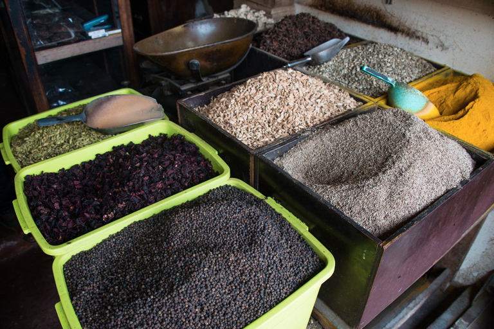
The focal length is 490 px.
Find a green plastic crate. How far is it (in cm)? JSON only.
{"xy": [90, 155], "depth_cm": 112.5}
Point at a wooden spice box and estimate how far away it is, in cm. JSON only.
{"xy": [224, 138], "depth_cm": 111.3}
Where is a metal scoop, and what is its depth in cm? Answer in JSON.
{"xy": [113, 113], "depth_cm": 121.4}
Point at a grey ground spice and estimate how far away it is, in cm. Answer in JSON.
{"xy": [378, 166], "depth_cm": 101.5}
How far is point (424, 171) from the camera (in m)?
0.995
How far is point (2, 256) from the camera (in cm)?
154.7
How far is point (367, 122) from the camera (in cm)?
113.1
